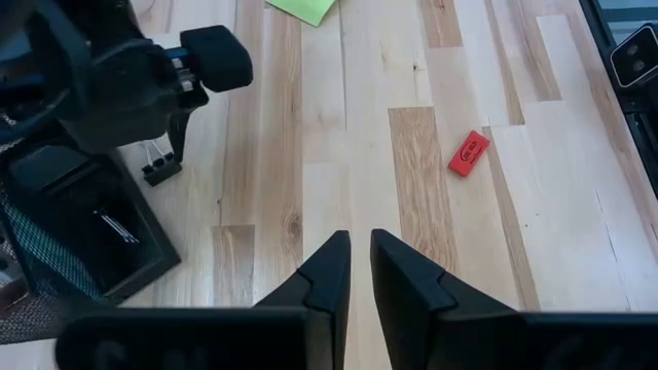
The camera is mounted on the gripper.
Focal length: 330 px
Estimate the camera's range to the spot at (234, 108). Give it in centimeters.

Roughly 34.4 centimeters

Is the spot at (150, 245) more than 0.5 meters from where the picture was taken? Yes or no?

No

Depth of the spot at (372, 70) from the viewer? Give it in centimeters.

Roughly 35.5 centimeters

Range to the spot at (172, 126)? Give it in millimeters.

Roughly 260 millimeters

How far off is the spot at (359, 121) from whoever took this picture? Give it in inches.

Roughly 13.2 inches

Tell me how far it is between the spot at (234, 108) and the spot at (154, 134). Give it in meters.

Roughly 0.159 meters

